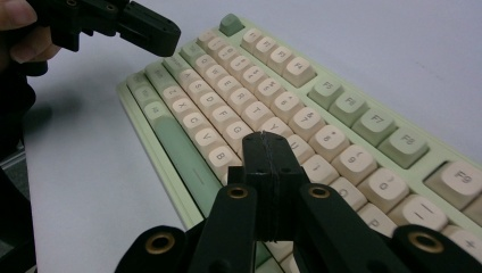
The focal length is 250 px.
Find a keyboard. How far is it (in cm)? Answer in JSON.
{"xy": [237, 87], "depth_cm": 18.5}
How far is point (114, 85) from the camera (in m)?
0.261
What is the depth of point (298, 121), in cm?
15.5
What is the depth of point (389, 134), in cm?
13.7
